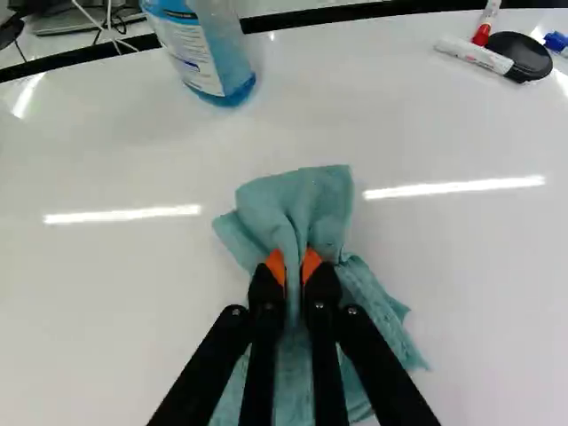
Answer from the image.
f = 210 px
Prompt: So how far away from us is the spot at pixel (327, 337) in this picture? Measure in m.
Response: 0.107 meters.

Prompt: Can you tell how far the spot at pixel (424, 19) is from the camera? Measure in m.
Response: 0.292 meters.

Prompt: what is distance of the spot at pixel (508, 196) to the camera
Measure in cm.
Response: 21.5 centimeters.

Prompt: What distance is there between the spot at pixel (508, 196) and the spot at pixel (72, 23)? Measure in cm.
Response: 65.6 centimeters.

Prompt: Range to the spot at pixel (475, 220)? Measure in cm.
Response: 21.1 centimeters.

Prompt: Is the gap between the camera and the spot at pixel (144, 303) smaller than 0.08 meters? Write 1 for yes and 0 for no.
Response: 0

